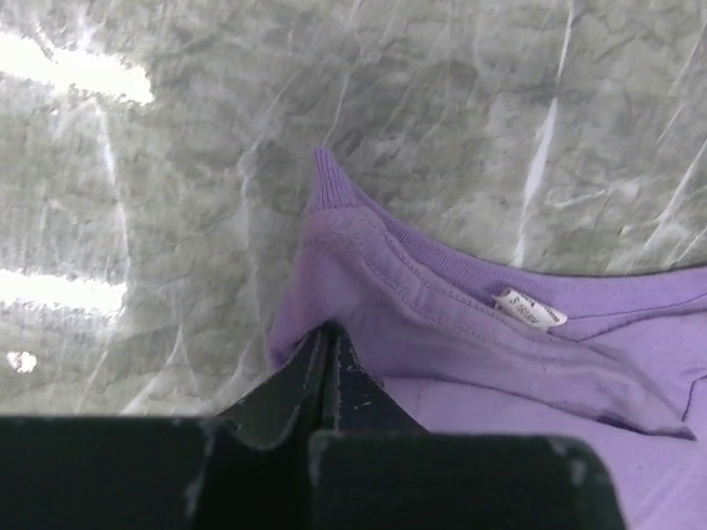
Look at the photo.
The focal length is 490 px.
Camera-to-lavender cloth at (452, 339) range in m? 0.161
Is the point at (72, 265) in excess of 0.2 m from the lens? no
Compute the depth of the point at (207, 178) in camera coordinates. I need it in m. 0.131
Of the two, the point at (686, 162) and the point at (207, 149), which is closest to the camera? point at (207, 149)
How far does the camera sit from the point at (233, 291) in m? 0.143
